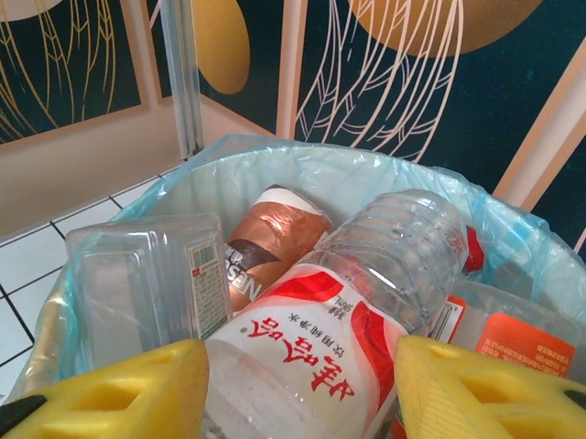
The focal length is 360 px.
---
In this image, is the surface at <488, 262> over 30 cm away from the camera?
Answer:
no
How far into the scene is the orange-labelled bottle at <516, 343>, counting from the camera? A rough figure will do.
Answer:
16 cm
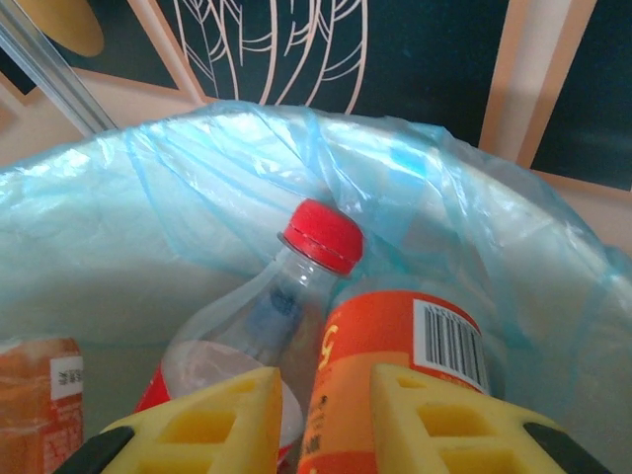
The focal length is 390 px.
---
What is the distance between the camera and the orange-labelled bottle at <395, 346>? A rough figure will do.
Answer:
12 cm
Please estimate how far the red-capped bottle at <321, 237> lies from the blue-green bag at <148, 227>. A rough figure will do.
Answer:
9 cm
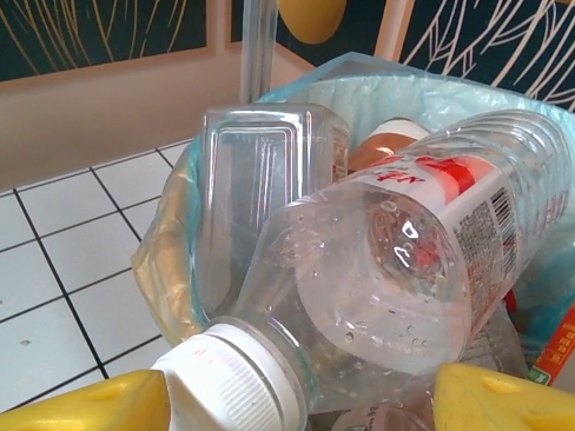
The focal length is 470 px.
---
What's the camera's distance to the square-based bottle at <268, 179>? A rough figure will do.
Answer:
19 cm
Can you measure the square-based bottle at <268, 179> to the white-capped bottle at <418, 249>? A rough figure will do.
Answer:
7 cm
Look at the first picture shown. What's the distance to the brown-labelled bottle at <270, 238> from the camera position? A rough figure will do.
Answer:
23 cm
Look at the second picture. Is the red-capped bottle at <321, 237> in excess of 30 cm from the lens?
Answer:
no
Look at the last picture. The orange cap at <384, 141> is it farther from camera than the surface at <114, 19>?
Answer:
no
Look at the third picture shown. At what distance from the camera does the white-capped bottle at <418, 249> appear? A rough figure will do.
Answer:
14 cm
